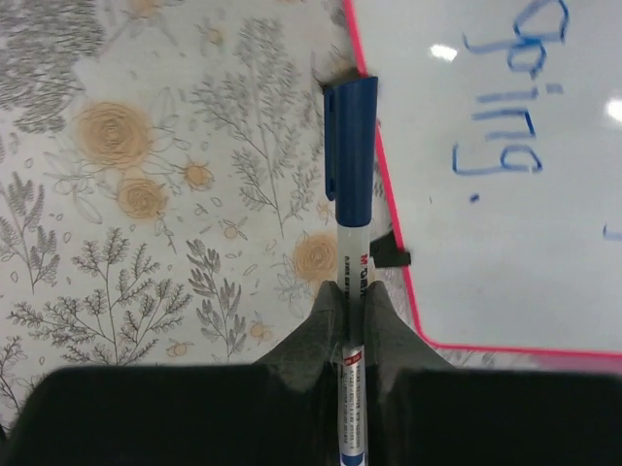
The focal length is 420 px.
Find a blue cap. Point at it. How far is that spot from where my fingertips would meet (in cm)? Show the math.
Where the fingertips would meet: pixel (354, 289), depth ≈ 14.9 cm
Blue cap: pixel (351, 97), depth ≈ 12.0 cm
Forward = object depth - fingertip depth = 12.0 - 14.9 = -2.9 cm
Right of the fingertips ≈ -0.1 cm
Down from the fingertips ≈ -5.9 cm
Total distance = √(forward² + right² + down²) = √((-2.9)² + (-0.1)² + (-5.9)²) = 6.6 cm
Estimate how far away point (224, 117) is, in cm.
28.4
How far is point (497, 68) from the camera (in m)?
0.265
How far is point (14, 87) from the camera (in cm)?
22.5
